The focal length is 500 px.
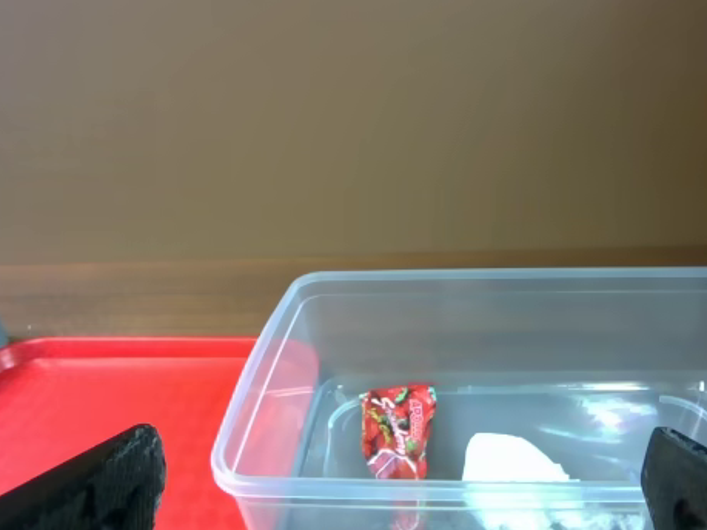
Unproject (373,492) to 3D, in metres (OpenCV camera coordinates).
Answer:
(0.008, 0.087, 0.190)

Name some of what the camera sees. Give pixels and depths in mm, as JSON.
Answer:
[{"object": "small red printed snack wrapper", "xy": [396, 430], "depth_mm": 333}]

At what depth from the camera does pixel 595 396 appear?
34.8 centimetres

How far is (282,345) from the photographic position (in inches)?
11.48

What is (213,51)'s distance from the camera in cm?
54.2

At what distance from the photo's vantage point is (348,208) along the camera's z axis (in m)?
0.604

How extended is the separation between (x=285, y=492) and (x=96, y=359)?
32.8 centimetres

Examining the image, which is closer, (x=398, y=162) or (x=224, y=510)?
(x=224, y=510)

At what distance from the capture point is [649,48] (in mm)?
495

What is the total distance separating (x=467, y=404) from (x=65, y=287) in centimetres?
48.8

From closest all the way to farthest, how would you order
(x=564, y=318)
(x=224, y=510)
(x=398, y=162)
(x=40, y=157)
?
(x=224, y=510), (x=564, y=318), (x=398, y=162), (x=40, y=157)

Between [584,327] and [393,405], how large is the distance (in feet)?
0.478

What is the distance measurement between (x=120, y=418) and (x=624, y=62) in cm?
57.7

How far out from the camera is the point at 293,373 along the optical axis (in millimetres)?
311

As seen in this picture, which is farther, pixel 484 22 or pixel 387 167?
pixel 387 167

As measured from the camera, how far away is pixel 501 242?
605 mm

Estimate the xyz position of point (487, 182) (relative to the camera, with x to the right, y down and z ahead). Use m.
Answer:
(0.158, -0.097, 0.575)

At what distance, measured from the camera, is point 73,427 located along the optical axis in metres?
0.383
